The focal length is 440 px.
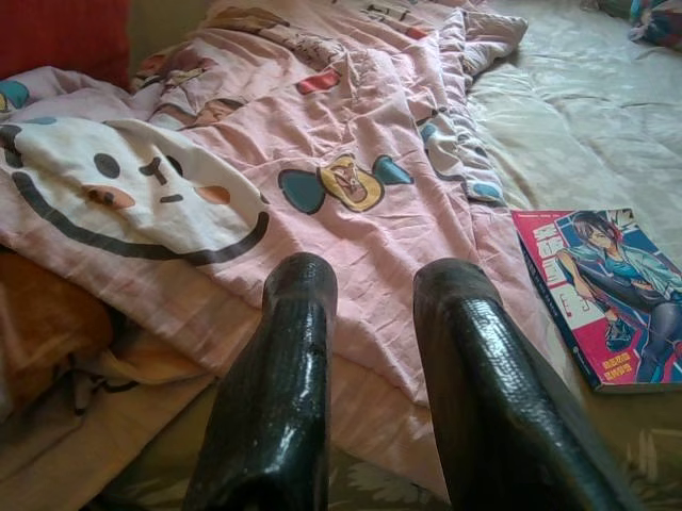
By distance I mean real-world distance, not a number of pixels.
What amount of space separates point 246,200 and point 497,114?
19.52 inches

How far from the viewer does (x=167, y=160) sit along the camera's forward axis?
33.9cm

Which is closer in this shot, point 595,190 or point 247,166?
point 247,166

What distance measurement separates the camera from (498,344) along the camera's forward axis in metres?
0.065

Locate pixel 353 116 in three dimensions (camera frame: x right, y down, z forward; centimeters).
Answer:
(0.9, -16.5, 51.5)

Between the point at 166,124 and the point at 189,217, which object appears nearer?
the point at 189,217

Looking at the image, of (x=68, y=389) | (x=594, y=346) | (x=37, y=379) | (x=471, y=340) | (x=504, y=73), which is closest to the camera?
(x=471, y=340)

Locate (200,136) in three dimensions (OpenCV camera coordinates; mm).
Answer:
(-154, -125, 454)

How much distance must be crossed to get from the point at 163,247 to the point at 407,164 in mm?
287

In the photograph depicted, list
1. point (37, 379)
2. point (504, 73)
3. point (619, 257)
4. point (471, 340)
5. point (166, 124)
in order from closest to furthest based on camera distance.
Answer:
point (471, 340)
point (37, 379)
point (619, 257)
point (166, 124)
point (504, 73)

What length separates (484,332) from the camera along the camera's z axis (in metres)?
0.067

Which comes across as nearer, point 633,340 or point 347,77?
point 633,340

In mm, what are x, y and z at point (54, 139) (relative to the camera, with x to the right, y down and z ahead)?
(-202, -79, 294)

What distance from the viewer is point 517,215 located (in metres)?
0.457

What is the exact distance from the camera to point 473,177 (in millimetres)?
485

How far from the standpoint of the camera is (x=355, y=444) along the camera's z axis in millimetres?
300

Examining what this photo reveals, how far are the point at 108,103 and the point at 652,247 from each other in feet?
2.043

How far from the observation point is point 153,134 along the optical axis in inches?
13.47

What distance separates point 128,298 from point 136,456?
0.378ft

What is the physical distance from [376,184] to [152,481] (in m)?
0.326

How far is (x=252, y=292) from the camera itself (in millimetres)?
302

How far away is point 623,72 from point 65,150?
39.46 inches

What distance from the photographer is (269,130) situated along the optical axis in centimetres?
47.7
